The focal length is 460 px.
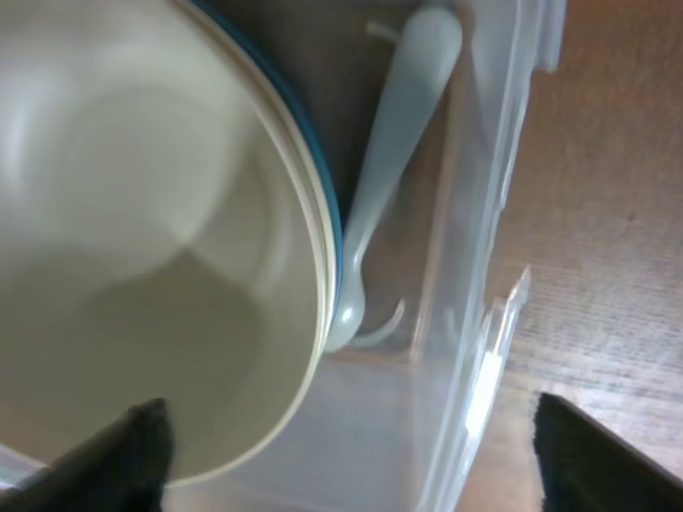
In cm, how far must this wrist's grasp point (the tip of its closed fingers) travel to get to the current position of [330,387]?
16.1

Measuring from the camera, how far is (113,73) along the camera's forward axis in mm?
166

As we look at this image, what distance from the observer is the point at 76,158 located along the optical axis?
18.4cm

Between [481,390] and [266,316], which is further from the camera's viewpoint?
[481,390]

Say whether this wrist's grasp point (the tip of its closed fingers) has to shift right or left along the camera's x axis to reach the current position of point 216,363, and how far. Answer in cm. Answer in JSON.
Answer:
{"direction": "left", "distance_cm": 5.0}

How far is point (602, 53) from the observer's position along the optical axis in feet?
0.549

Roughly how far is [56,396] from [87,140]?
101 mm

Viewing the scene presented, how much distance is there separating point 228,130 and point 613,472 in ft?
0.500

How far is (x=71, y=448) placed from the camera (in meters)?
0.168

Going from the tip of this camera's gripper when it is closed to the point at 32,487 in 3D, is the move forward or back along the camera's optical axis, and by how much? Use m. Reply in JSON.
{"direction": "back", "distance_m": 0.034}

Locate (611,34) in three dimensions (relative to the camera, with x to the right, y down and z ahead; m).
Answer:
(0.097, -0.080, 0.164)

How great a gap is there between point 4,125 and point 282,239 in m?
0.110

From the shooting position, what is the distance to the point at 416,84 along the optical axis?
0.183 meters

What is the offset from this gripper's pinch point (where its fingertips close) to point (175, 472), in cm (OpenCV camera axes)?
(-5.6, 3.9, 6.2)

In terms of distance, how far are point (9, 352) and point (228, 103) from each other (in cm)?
13.0

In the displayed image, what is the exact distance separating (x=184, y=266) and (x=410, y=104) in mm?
117

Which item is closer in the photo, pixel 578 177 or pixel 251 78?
pixel 251 78

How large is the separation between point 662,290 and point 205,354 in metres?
0.196

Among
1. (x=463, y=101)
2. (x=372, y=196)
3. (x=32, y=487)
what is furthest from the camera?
(x=372, y=196)

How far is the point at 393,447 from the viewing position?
0.852 feet

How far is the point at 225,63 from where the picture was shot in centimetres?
10.0

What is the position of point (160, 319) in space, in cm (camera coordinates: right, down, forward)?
(-8.0, 2.8, 20.3)

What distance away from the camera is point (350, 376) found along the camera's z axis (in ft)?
0.805

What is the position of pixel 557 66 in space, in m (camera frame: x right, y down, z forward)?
(0.081, -0.071, 0.172)

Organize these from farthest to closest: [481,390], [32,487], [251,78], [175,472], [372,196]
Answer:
1. [481,390]
2. [372,196]
3. [175,472]
4. [251,78]
5. [32,487]

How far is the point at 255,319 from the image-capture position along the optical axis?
0.631ft

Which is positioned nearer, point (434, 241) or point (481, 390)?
point (434, 241)
